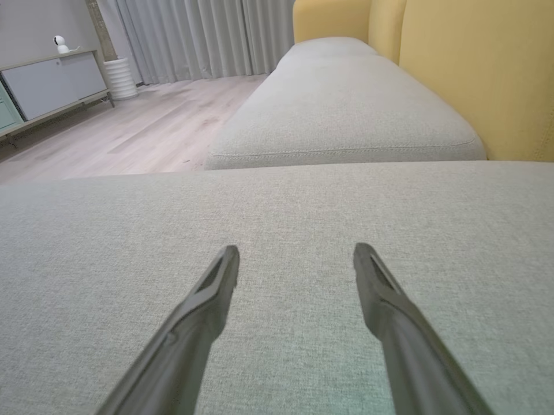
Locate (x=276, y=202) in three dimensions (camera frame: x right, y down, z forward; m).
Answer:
(0.000, -0.005, 0.296)

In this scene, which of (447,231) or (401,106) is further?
(401,106)

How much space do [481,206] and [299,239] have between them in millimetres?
176

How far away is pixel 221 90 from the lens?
9.542ft

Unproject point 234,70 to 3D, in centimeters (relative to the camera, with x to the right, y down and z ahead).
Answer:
(-50.1, -162.9, 355.2)

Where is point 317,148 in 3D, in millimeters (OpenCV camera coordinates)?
(75, -109, 540)

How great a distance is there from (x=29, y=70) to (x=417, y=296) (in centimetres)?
273.2

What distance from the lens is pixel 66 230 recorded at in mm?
298

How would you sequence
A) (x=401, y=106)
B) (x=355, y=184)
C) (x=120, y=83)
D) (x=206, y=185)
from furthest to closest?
(x=120, y=83), (x=401, y=106), (x=206, y=185), (x=355, y=184)

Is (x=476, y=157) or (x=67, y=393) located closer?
(x=67, y=393)

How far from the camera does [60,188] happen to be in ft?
1.385

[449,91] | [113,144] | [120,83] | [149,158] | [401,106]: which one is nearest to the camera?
[401,106]

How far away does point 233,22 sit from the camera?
3.300m

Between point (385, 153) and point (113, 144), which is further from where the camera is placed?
point (113, 144)

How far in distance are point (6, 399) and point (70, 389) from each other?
0.041m

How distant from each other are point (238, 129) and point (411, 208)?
1.469 feet

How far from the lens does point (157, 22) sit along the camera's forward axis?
3412 mm

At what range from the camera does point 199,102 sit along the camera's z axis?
100.69 inches

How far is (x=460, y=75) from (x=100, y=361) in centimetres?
84.1

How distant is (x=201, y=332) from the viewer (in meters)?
0.074

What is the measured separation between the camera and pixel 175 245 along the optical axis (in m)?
0.252

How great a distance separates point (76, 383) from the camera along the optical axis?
16.1 cm

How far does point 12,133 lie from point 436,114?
2813mm
